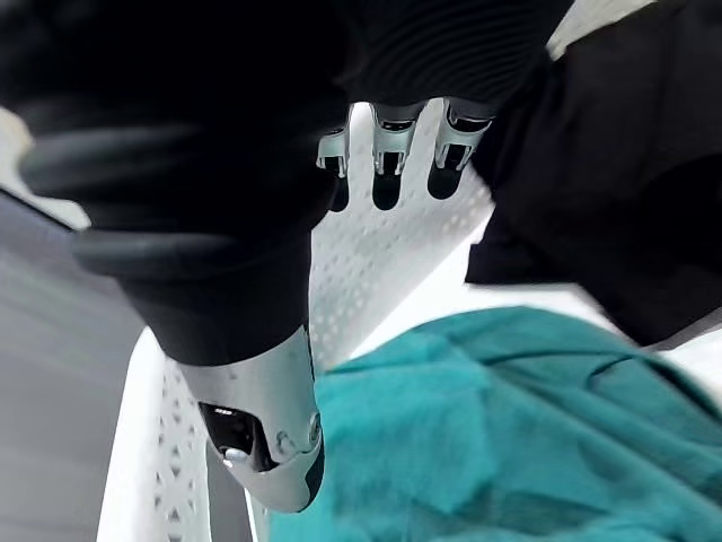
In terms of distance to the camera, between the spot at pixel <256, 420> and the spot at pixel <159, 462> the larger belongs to the spot at pixel <159, 462>.
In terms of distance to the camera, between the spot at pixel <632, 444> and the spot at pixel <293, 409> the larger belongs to the spot at pixel <632, 444>.
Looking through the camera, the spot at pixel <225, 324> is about 0.056 metres away.
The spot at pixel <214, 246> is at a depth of 0.049 metres.
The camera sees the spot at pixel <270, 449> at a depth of 0.066 metres.
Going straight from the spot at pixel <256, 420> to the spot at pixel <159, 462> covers 0.158 metres.
